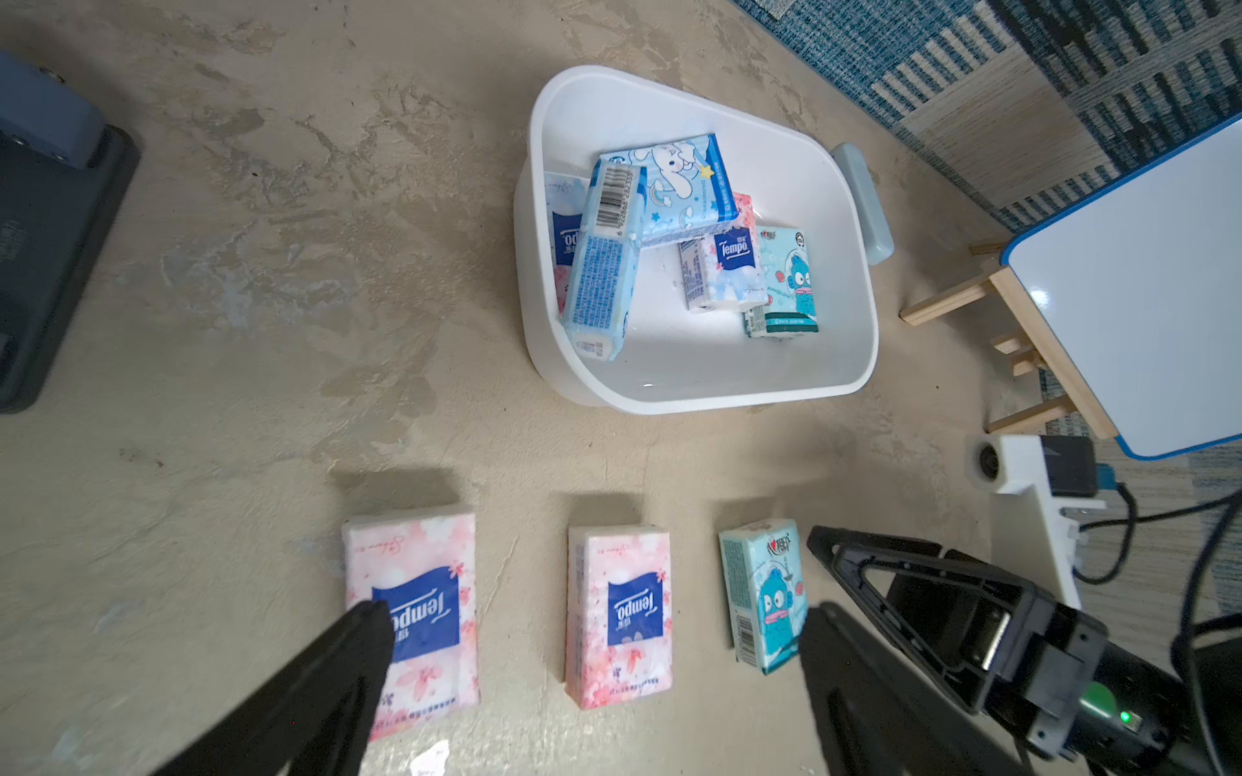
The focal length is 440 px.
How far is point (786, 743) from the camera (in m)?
0.284
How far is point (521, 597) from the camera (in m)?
0.219
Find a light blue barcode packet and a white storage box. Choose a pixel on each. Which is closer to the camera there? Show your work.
Light blue barcode packet: pixel (610, 235), depth ≈ 18.2 cm
White storage box: pixel (687, 365), depth ≈ 28.7 cm
Compare the depths: 18.2 < 28.7
Closer: light blue barcode packet
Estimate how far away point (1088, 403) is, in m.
0.399
